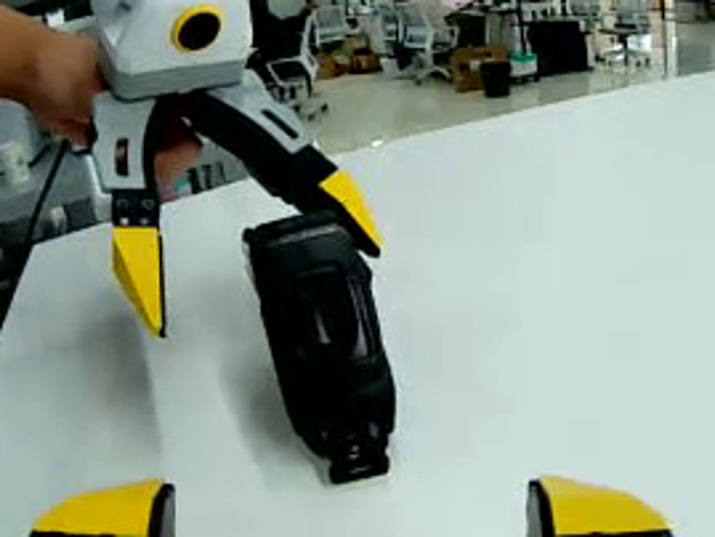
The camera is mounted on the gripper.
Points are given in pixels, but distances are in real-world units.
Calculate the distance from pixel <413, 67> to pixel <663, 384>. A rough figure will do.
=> I get 5156 mm.
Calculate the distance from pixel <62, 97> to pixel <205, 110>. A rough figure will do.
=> I get 93 mm.
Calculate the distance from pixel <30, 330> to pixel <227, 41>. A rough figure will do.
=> I get 256 mm.
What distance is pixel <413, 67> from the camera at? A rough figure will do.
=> Looks like 4994 mm.
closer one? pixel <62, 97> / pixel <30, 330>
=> Pixel <62, 97>, I think.
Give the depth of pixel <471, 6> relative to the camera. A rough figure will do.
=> It's about 4856 mm away.
